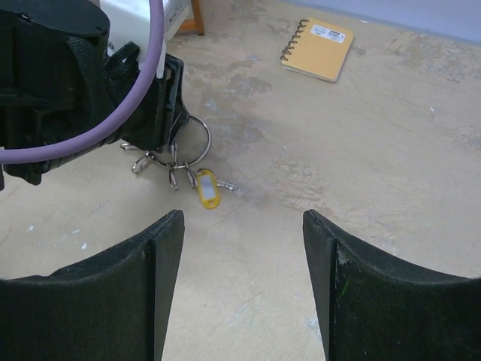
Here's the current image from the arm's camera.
Operator: Does reaching the notebook mean moving the hand left or right?
Robot: right
Operator: Looking down the gripper's axis, how far ahead of the tips is the notebook?
Robot: roughly 33.7 cm
